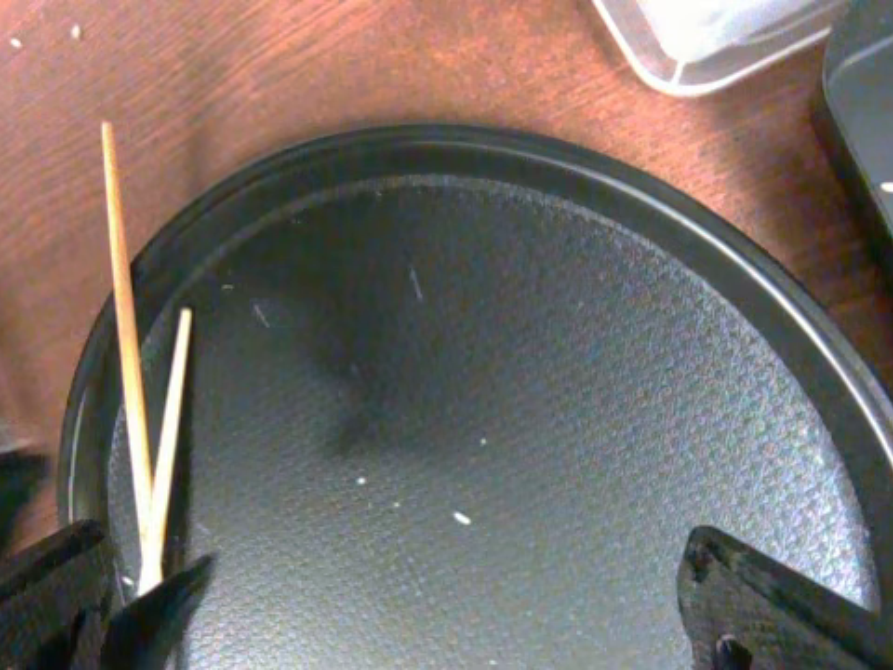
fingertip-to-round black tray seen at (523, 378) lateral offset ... 0.049 m right.
